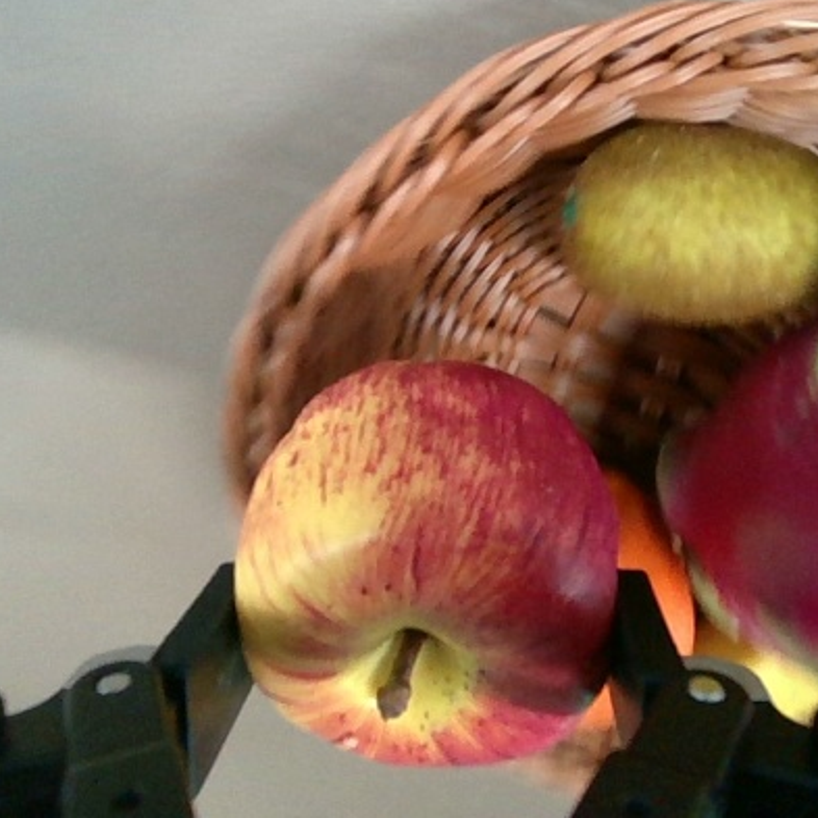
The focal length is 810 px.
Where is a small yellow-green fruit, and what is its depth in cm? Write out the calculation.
Position in the image: (706, 221)
Endpoints: (703, 327), (715, 125)
Size in pixels = √((715 - 703)² + (327 - 125)²) = 202 px
Physical size ≈ 4.6 cm
Distance = focal length × physical size / size in pixels = 810 × 4.6 / 202 = 18.4 cm
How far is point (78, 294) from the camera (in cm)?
25.7
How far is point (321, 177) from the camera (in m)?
0.237
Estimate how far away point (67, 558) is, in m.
0.306
